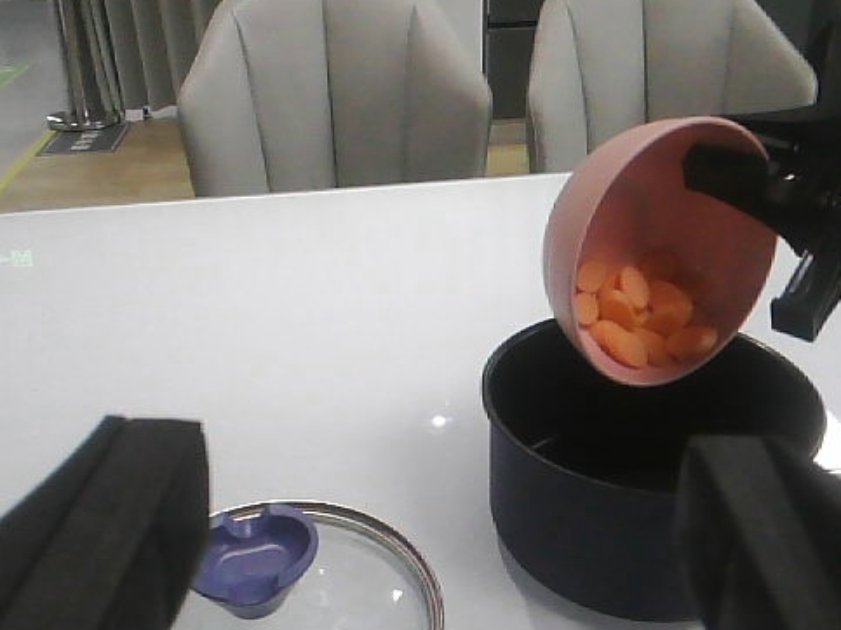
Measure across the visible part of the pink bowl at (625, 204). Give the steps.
True size ≈ 12.3 cm
Edges: (641, 126), (676, 378)
Size in pixels = √((676 − 641)² + (378 − 126)²) = 254 px
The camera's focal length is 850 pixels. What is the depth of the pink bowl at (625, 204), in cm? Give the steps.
Distance = focal length × true size / size in pixels = 850 × 12.3 / 254 = 41.2 cm
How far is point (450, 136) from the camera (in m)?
1.36
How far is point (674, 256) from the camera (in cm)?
44.7
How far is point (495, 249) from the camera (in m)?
0.81
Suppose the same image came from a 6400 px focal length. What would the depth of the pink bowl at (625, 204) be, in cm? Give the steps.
Distance = focal length × true size / size in pixels = 6400 × 12.3 / 254 = 309.9 cm
